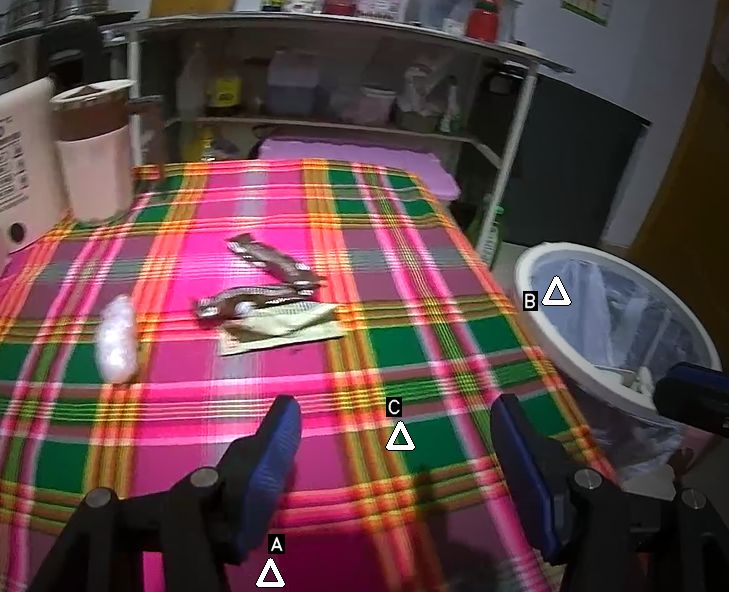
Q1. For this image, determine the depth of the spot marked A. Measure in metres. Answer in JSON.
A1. {"result_m": 0.134}

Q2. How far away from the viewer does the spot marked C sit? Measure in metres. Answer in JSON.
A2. {"result_m": 0.201}

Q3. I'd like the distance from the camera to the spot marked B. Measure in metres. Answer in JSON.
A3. {"result_m": 0.402}

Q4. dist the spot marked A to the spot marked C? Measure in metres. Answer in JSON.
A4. {"result_m": 0.101}

